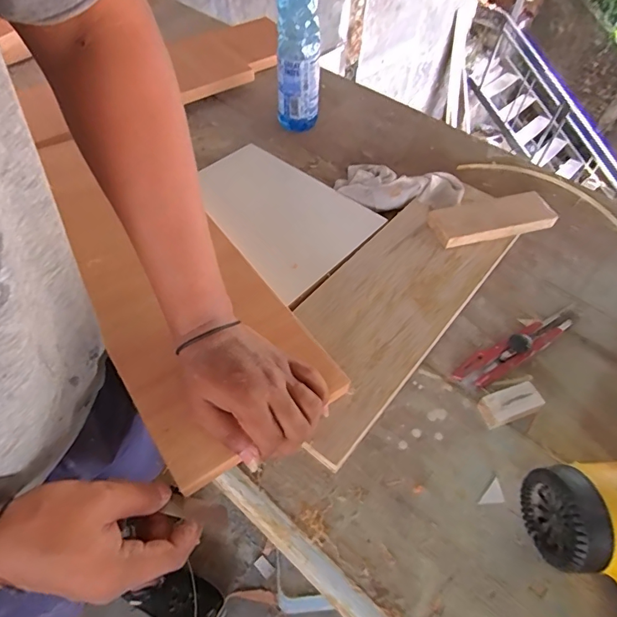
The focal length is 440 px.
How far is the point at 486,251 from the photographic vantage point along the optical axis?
534 mm

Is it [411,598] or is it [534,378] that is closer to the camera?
[411,598]

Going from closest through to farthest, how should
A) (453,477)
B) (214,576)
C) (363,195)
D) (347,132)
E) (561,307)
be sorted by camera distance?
(453,477) < (561,307) < (363,195) < (347,132) < (214,576)

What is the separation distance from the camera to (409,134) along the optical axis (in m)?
0.695

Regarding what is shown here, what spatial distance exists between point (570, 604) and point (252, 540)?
0.882 metres

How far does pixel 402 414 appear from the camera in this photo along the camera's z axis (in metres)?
0.417

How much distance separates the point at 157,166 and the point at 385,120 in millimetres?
512

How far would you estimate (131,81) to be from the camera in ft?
0.908

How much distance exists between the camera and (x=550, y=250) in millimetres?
565

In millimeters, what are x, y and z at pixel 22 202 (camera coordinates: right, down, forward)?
(-154, -57, 238)

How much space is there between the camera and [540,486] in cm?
34.6

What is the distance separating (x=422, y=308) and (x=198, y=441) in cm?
26.3

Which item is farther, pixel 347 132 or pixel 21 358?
pixel 347 132

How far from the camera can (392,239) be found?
52.7 cm

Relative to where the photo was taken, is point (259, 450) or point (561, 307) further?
point (561, 307)

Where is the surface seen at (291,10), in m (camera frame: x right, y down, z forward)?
(-0.023, -0.385, 0.571)

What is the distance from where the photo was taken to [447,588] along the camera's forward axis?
0.330 m

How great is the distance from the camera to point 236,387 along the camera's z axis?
1.075 ft

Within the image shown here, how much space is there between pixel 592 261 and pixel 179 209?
505 millimetres

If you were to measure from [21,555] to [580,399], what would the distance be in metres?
0.482

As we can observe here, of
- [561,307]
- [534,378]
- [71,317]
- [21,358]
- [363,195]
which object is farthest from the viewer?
[363,195]

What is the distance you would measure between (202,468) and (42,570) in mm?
112

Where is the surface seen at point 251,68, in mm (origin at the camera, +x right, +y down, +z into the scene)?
(-94, -398, 734)
